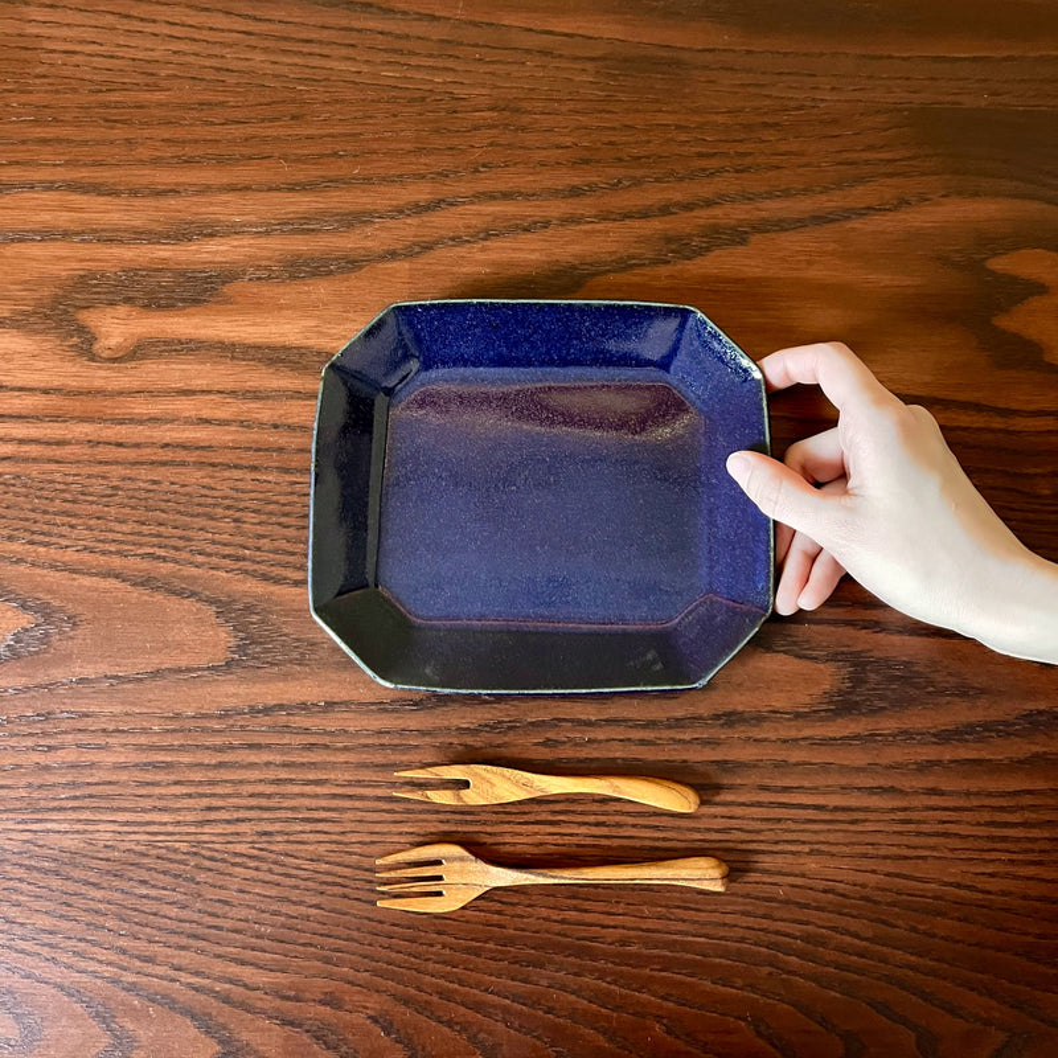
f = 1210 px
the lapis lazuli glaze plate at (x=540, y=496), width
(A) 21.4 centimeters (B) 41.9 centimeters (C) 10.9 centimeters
A
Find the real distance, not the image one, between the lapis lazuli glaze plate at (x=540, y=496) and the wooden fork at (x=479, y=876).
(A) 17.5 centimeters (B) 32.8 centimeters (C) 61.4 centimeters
A
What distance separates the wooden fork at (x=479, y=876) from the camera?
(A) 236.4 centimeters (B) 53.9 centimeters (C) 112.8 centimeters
B
